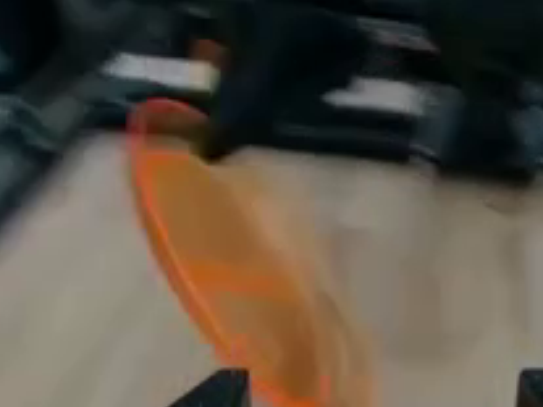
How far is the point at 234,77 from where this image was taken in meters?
0.396

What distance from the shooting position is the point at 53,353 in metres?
0.534

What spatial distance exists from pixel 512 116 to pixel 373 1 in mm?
370

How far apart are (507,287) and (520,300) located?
16 millimetres

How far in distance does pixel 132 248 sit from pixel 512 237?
0.292m

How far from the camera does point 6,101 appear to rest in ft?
9.823

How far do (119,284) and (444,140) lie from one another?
31.4 centimetres

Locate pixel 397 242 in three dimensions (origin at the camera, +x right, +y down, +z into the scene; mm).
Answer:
(97, 31, 650)

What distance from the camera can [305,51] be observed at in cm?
39.2

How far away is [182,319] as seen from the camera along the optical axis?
1.857ft

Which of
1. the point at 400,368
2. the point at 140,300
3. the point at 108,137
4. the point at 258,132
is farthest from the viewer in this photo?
the point at 108,137

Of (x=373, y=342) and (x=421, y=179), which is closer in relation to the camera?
(x=373, y=342)

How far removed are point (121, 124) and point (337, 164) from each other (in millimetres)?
210

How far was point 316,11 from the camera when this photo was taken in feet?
1.253

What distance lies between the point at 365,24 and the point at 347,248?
0.901 ft

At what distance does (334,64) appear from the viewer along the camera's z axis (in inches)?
15.80

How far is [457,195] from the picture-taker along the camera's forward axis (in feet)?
2.337

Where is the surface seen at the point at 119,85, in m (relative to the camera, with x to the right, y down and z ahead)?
(-0.149, -0.115, 0.861)

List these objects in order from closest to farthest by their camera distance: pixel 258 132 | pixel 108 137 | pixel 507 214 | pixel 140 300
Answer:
pixel 258 132
pixel 140 300
pixel 507 214
pixel 108 137

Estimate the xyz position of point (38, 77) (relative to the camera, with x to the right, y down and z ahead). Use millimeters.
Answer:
(-843, -453, 3183)

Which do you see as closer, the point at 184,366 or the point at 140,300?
the point at 184,366

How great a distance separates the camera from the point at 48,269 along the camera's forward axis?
615 millimetres

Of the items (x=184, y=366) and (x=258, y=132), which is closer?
(x=258, y=132)
